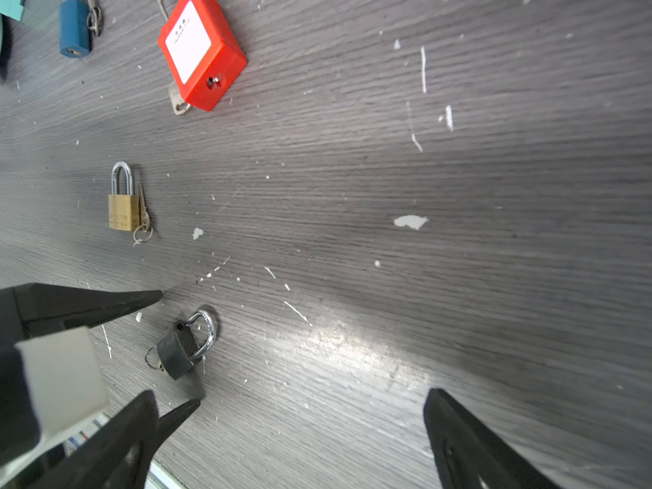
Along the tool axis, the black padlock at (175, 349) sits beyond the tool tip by 8 centimeters.
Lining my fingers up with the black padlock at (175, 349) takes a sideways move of 8 centimeters to the left.
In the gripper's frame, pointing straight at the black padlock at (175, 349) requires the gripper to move down.
